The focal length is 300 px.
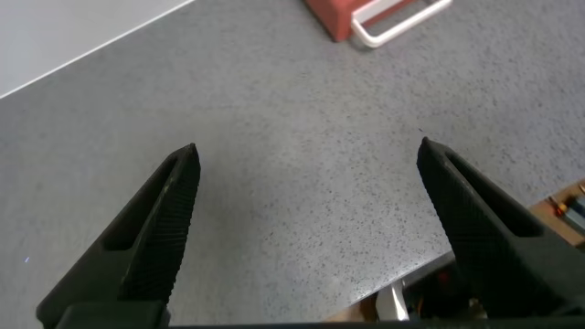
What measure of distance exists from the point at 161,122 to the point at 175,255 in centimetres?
42.4

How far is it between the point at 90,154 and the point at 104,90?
11.6 cm

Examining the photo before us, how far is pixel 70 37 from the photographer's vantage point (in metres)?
0.489

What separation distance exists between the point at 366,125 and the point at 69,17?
492 mm

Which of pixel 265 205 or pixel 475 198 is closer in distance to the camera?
pixel 475 198

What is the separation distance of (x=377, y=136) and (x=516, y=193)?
0.194m

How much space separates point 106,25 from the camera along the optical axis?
498 mm

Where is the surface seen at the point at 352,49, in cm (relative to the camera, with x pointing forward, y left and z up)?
(46.7, -10.4, 18.0)

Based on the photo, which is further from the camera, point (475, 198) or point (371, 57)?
point (371, 57)

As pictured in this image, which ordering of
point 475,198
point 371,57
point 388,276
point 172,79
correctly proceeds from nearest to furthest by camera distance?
point 475,198, point 388,276, point 371,57, point 172,79

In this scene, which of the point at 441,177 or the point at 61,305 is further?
the point at 441,177

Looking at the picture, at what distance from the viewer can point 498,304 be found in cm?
7.8

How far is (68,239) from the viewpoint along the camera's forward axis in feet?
1.438

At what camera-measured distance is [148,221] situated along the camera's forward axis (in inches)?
3.14

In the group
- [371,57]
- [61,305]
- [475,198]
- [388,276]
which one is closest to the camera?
[61,305]

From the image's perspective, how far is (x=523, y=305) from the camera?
0.069 meters

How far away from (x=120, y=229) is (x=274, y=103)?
396 millimetres

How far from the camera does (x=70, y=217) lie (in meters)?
0.447

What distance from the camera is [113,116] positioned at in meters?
0.485

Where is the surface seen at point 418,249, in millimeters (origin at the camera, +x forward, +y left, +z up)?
(383, -171, -112)

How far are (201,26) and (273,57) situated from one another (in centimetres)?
14.7

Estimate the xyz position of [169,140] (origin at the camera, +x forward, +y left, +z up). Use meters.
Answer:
(0.462, 0.184, 0.036)

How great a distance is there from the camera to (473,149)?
16.08 inches
